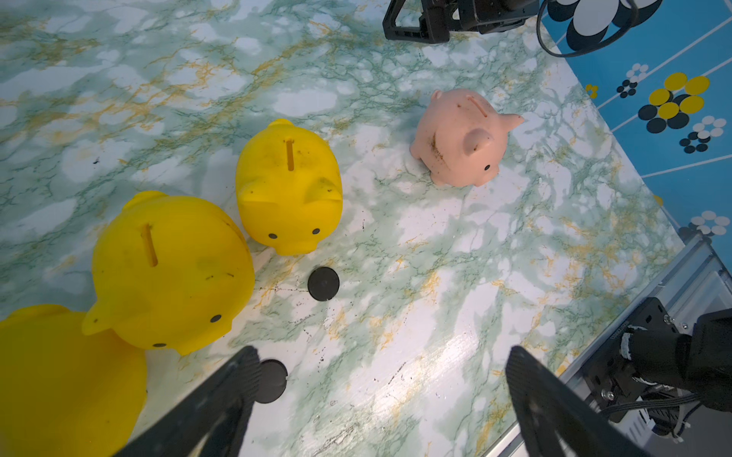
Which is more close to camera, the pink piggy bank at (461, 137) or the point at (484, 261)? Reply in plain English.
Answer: It's the pink piggy bank at (461, 137).
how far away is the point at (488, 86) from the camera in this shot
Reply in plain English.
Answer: It's roughly 456 mm from the lens.
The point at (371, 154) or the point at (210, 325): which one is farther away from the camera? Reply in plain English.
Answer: I think the point at (371, 154).
